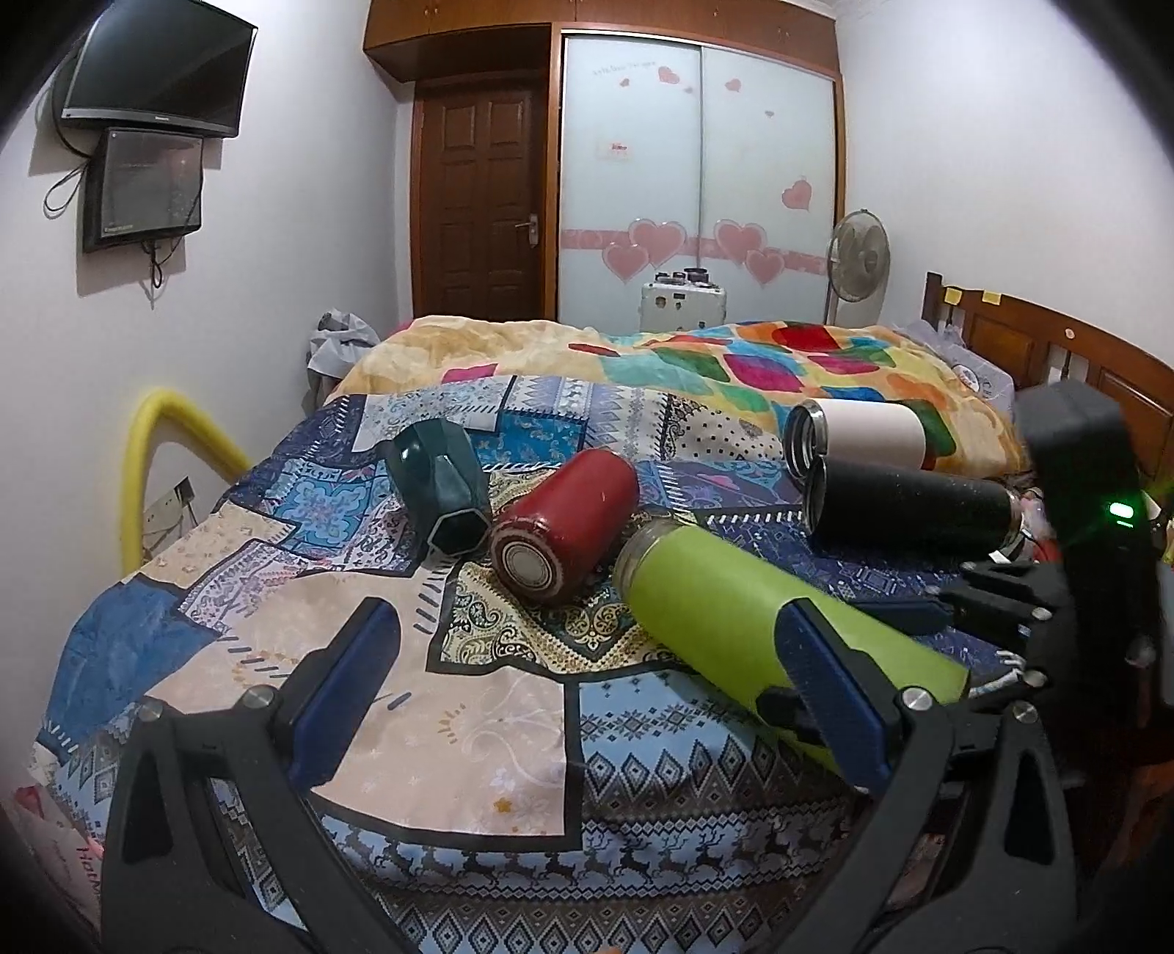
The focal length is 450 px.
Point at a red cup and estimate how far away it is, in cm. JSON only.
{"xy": [556, 531], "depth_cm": 23.6}
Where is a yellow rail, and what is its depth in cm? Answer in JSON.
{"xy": [213, 439], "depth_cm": 97.0}
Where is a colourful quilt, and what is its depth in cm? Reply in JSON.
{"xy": [748, 372], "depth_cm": 83.3}
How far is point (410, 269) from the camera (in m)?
2.505
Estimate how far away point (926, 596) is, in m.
0.150
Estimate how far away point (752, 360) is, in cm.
88.0
